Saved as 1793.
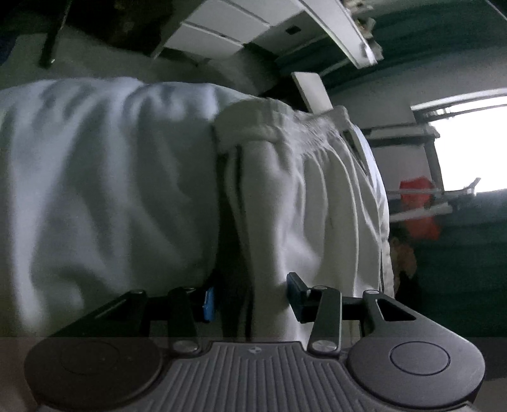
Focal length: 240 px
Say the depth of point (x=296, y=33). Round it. Roughly 1.3 metres
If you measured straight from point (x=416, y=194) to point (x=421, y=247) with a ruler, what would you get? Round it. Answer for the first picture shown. Roughly 0.5 metres
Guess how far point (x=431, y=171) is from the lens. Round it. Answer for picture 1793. Roughly 1.3 metres
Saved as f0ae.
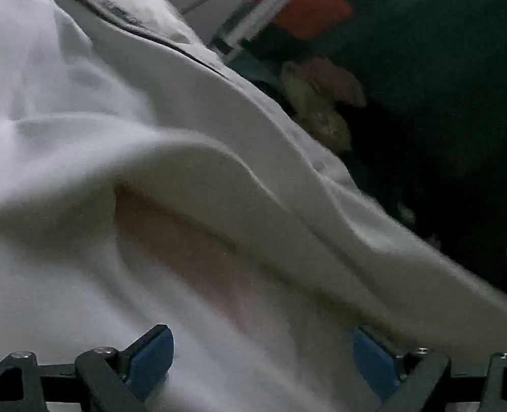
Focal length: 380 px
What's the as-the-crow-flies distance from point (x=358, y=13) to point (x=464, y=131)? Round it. Roughly 0.6 metres
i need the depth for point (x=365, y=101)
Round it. Roughly 1.3 metres
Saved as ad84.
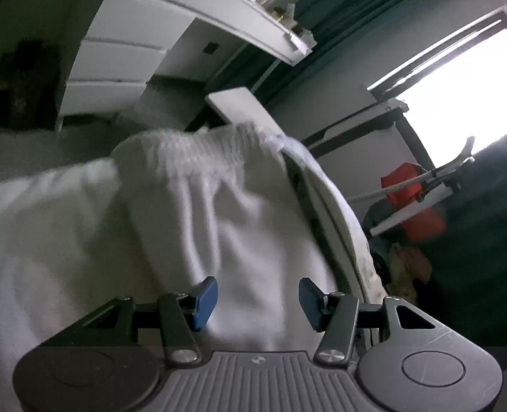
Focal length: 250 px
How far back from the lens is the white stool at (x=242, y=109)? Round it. Roughly 1.0 metres
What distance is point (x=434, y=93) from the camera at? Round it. Roughly 1.2 metres
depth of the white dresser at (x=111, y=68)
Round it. Roughly 0.7 metres
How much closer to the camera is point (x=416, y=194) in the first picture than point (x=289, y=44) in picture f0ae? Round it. 0.3 metres
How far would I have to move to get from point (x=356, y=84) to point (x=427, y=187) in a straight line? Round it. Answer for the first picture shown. Roughly 0.9 metres
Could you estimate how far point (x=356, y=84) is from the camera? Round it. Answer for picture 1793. Roughly 1.5 metres
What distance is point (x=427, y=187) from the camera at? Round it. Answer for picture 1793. Roughly 1.1 metres
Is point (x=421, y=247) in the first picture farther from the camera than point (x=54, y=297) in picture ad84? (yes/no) Yes
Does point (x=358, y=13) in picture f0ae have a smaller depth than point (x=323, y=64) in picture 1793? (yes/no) Yes
